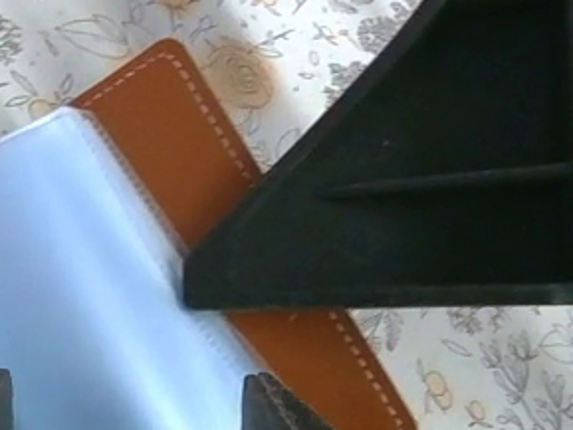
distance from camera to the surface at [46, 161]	7.0 in.
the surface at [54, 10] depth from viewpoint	10.4 in.
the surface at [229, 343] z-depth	7.2 in.
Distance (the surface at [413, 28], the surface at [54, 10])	5.3 in.
